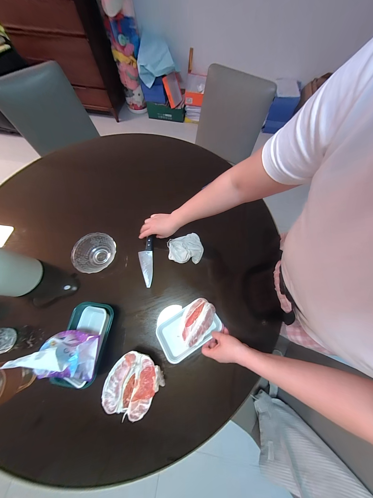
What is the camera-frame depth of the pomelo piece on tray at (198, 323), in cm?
45.2
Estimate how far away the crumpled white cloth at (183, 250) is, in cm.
56.1
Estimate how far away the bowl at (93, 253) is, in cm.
53.9
